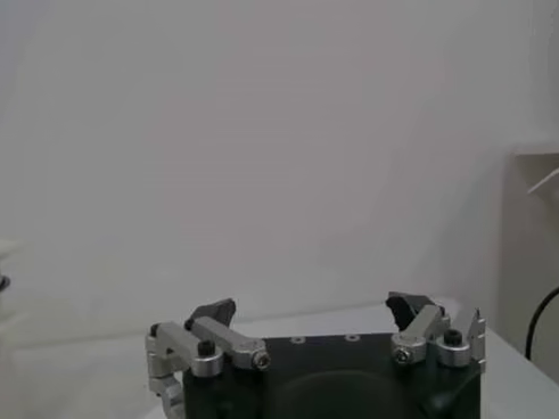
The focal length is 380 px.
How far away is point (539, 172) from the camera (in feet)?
1.636

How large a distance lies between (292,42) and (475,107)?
0.276 metres

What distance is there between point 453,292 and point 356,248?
0.165m

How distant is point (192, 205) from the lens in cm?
56.3

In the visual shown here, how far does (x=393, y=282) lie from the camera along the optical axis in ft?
1.865

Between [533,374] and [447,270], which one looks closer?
[533,374]

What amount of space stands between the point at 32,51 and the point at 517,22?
681 millimetres

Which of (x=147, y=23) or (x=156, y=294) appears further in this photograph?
(x=156, y=294)

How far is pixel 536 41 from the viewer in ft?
1.682

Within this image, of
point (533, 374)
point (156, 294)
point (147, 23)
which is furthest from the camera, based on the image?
point (156, 294)

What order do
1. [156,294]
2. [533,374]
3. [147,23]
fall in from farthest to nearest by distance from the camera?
[156,294] > [147,23] > [533,374]

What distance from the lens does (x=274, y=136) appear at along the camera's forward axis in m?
0.543

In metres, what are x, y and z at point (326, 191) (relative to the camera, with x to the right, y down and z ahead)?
(0.069, -0.026, 0.553)

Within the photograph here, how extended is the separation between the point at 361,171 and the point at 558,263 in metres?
0.327

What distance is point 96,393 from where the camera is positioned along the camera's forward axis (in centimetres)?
42.9

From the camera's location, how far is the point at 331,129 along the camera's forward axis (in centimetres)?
53.9

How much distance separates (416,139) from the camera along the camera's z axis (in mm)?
536

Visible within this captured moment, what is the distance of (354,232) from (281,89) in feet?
0.766

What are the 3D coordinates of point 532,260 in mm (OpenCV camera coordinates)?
(382, 76, 547)

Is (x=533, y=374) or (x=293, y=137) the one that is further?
(x=293, y=137)

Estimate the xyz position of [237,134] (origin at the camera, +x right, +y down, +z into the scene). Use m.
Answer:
(-0.060, -0.107, 0.545)

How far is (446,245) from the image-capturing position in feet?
1.824

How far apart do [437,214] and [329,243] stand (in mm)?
167
